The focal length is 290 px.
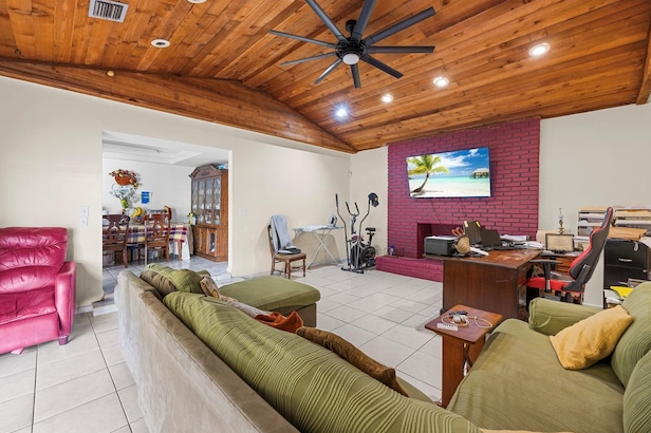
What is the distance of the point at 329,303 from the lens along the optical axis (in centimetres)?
386

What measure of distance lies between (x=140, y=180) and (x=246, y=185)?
3.97 m

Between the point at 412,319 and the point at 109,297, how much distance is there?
151 inches

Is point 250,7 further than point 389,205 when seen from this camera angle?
No

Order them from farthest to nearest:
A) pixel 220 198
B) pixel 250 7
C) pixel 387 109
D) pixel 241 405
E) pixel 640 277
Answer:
pixel 220 198 > pixel 387 109 > pixel 640 277 > pixel 250 7 > pixel 241 405

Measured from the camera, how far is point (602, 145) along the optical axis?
4.22 meters

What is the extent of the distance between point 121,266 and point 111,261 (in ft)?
1.68

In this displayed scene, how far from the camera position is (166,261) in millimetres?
6247

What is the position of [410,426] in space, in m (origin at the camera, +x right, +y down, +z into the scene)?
(0.18, 0.44, 0.62)

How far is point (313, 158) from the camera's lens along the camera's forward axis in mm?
6200

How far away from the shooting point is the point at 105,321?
3131mm

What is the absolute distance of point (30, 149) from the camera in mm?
3110

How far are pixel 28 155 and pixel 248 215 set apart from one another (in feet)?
9.12

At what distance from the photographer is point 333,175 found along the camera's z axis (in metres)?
6.71

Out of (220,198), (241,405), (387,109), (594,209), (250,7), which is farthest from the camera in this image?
(220,198)

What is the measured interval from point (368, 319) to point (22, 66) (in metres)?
4.59

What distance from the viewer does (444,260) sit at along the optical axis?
3131 mm

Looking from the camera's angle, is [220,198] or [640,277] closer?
[640,277]

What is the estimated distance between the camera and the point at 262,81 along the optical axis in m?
4.78

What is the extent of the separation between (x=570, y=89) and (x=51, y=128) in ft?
21.0

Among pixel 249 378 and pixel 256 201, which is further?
pixel 256 201

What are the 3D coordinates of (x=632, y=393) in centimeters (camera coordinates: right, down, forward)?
(108, 62, 104)

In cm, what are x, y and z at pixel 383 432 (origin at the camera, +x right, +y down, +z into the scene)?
(12, 45, 61)
